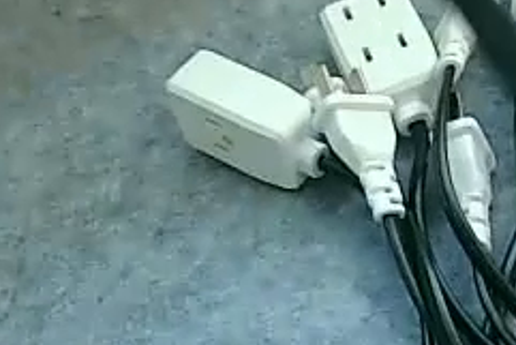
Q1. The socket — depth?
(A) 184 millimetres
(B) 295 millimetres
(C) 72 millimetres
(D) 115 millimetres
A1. (B)

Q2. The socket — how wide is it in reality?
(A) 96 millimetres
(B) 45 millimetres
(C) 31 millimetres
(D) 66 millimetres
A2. (C)

